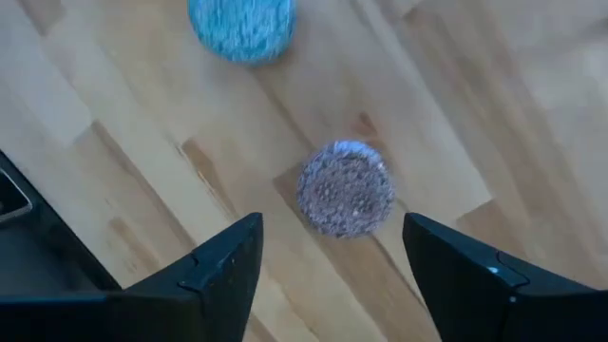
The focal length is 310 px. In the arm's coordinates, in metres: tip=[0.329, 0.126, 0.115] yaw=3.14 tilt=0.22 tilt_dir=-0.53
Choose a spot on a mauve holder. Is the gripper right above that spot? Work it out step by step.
Mauve holder: at (346, 187)
Where the gripper would land: (353, 169)
Error right in the picture ≈ -0.004 m
Error up in the picture ≈ -0.011 m
Picture right, in the arm's axes = (cos(yaw), sin(yaw)) = (cos(3.14), sin(3.14)) = (-1.000, 0.002)
Picture up, in the arm's axes = (-sin(yaw), cos(yaw)) = (-0.002, -1.000)
Move = error right · picture right + error up · picture up = -0.004 · (-1.000, 0.002) + (-0.011) · (-0.002, -1.000) = (0.004, 0.011) m
New position = tip + move = (0.329, 0.126) + (0.004, 0.011) = (0.333, 0.137) m
Length of the move = √(0.004² + 0.011²) = 0.012 m
Lined up (within 0.02 m)? 0.012 < 0.02, so yes
